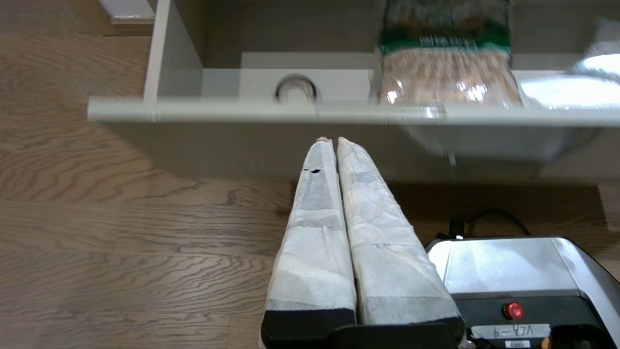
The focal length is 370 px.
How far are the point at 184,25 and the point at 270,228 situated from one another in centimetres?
53.9

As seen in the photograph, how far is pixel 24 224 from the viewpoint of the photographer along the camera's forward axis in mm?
926

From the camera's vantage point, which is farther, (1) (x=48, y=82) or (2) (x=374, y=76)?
(1) (x=48, y=82)

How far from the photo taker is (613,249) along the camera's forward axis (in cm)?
89.3

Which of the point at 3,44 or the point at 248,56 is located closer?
the point at 248,56

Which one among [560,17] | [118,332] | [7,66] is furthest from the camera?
[7,66]

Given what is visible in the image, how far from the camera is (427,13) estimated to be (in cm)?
51.7

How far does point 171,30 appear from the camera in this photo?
45.6cm

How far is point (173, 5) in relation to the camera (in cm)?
45.6

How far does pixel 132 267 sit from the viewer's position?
89.0 cm

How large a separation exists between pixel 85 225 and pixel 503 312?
3.092ft

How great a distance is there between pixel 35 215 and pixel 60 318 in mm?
269

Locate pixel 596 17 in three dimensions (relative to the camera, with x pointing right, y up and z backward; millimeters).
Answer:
(436, 239, -569)

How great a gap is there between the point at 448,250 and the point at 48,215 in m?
0.951

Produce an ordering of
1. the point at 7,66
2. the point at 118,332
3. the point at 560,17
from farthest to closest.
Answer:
the point at 7,66 → the point at 118,332 → the point at 560,17

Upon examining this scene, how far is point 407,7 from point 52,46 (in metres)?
1.065

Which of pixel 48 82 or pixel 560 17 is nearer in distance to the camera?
pixel 560 17

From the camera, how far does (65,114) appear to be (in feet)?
3.300

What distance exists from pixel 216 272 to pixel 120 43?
73.0 cm

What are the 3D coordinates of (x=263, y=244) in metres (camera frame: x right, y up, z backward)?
(-0.114, -0.170, -0.899)

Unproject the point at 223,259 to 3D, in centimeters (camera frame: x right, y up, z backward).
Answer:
(-21.0, -20.4, -89.1)

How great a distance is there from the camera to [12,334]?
859 millimetres

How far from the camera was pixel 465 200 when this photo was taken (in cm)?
92.6
